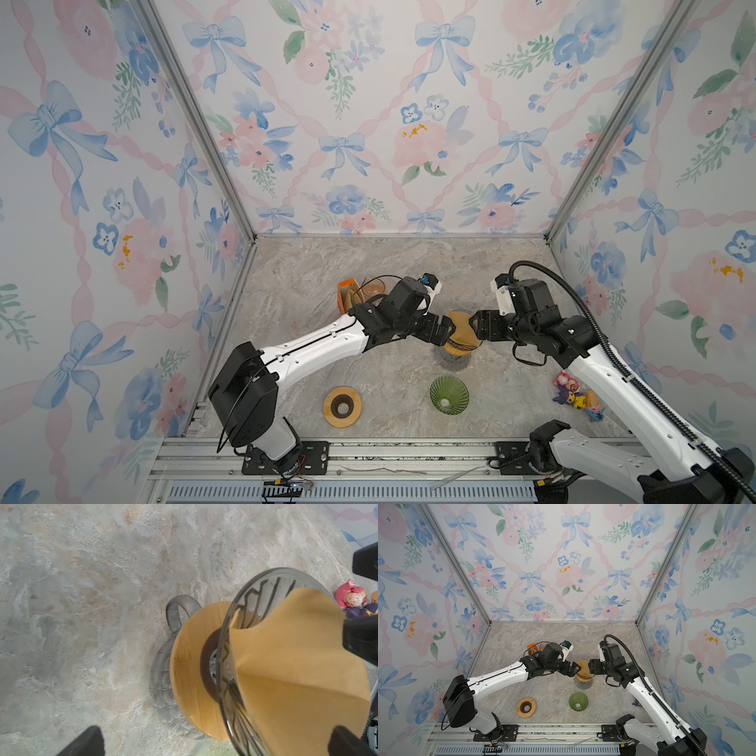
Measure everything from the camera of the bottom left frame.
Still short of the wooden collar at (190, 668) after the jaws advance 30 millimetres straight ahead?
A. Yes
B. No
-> A
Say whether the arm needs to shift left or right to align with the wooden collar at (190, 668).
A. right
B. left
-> B
